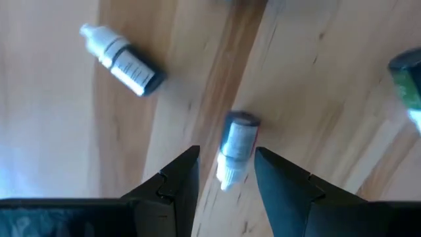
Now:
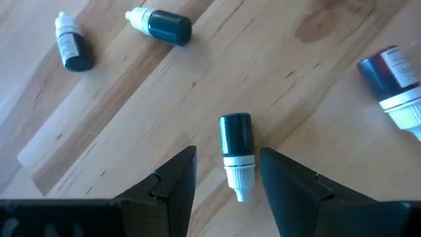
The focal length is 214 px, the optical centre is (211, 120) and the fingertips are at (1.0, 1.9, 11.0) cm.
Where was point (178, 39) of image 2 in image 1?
out of view
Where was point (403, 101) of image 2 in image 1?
out of view
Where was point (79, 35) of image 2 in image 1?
[132, 47]
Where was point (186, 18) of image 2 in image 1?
out of view
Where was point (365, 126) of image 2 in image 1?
out of view
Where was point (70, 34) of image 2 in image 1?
[125, 51]
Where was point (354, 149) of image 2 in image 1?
out of view
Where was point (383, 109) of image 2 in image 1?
out of view
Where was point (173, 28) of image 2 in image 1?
out of view
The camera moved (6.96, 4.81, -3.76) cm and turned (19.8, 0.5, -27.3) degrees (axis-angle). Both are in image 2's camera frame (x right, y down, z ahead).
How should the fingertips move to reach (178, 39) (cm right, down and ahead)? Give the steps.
Match in image 1: out of view, so can't triangulate
Estimated depth ≈ 13.9 cm
Right of the camera = (x − centre x) × depth ÷ focal length = (178 − 211) × 13.9 ÷ 214 = -2.1 cm
Down from the camera = (y − centre y) × depth ÷ focal length = (39 − 120) × 13.9 ÷ 214 = -5.3 cm
From the fingertips = (right, down, depth) − fingertips = (-2.1, -5.3, 13.9) − (1.0, 1.9, 11.0) = (-3.1, -7.2, 2.9) cm
Would the fingertips close on that exact spot? no
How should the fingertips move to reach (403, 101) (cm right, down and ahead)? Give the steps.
Match in image 1: out of view, so can't triangulate
Estimated depth ≈ 10.2 cm
Right of the camera = (x − centre x) × depth ÷ focal length = (403 − 211) × 10.2 ÷ 214 = 9.2 cm
Down from the camera = (y − centre y) × depth ÷ focal length = (101 − 120) × 10.2 ÷ 214 = -0.9 cm
From the fingertips = (right, down, depth) − fingertips = (9.2, -0.9, 10.2) − (1.0, 1.9, 11.0) = (8.2, -2.8, -0.8) cm
Would the fingertips close on that exact spot? no
